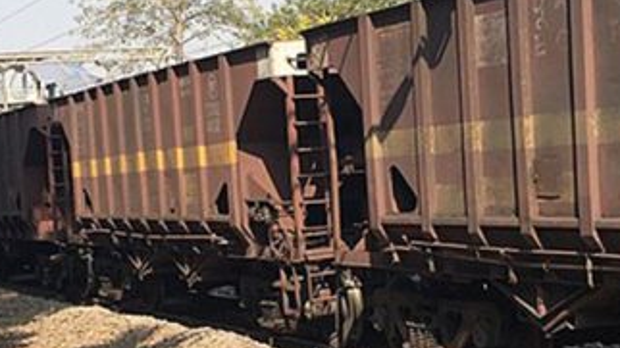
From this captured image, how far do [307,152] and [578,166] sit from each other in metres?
3.92

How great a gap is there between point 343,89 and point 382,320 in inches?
90.7

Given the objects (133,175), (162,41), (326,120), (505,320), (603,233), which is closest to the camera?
(603,233)

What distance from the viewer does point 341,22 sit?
10.0 metres

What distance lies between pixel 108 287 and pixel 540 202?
30.3 ft

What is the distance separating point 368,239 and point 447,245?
4.11ft

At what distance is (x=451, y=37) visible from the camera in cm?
873

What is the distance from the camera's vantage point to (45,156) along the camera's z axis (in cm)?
1798

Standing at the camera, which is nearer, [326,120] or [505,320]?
[505,320]

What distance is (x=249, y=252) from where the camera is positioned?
1153cm

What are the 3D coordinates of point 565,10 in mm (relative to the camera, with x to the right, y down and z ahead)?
(1789, -1157, 7720)

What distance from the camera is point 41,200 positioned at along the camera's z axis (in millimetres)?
17726

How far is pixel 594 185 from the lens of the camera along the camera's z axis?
7.51 m

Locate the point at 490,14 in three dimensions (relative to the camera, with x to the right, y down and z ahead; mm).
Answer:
(1375, -1229, 8373)

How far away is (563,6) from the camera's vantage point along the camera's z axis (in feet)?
25.4

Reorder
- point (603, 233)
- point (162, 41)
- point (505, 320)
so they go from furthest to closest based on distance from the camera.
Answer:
1. point (162, 41)
2. point (505, 320)
3. point (603, 233)

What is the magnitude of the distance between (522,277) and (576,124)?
1335 millimetres

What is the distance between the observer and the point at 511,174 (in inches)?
325

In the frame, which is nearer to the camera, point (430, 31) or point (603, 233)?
point (603, 233)

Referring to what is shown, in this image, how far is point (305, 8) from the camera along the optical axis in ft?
123

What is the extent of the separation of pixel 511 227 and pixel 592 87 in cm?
126

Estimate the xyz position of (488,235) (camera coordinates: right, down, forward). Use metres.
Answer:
(1.35, 0.46, 8.40)
